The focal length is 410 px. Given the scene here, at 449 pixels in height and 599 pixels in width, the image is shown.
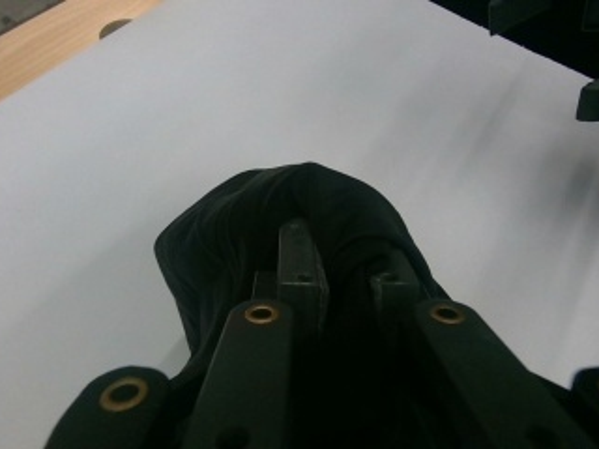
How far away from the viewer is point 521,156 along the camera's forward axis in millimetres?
362

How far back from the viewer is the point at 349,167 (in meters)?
0.34

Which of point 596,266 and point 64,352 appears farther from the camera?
point 596,266

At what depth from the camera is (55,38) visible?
40.2cm

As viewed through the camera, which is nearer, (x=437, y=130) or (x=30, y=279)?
(x=30, y=279)

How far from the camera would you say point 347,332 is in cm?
8.3

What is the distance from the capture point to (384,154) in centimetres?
34.9

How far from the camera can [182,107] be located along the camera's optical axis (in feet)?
1.16

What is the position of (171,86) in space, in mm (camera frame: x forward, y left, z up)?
(362, 115, 123)

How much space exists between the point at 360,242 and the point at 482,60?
1.328 ft

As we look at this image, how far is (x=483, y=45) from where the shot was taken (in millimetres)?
429

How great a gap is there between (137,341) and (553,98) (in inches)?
17.01

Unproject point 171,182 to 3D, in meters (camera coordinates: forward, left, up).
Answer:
(0.315, 0.100, 0.033)

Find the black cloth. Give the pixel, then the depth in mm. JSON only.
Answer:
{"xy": [276, 216], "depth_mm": 127}

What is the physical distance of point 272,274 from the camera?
0.332 feet

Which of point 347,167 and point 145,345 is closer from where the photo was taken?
point 145,345

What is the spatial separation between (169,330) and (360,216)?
0.20m

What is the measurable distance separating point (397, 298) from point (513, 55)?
0.45 metres
